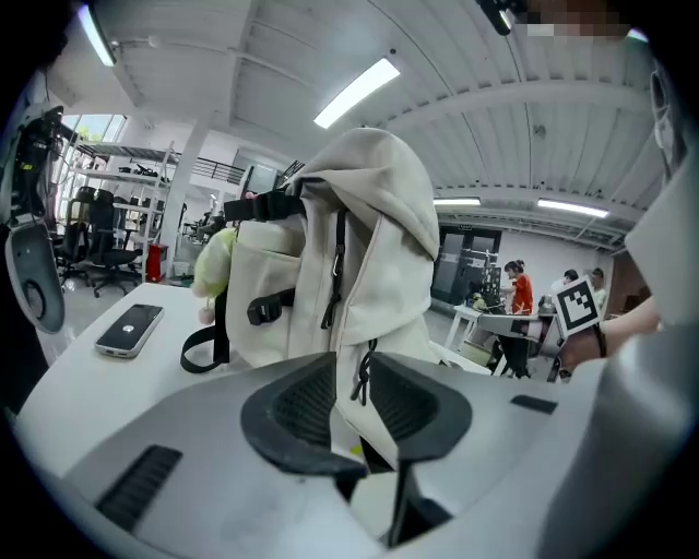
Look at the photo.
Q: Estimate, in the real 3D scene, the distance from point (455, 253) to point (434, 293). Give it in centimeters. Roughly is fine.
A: 134 centimeters
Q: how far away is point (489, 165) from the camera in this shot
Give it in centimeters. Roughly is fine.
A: 179 centimeters
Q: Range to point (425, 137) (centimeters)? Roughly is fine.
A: 181 centimeters
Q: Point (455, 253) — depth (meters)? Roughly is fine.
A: 4.35 meters
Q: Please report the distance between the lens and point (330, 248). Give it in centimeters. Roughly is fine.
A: 18 centimeters
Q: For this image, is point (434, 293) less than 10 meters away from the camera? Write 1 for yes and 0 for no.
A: 1
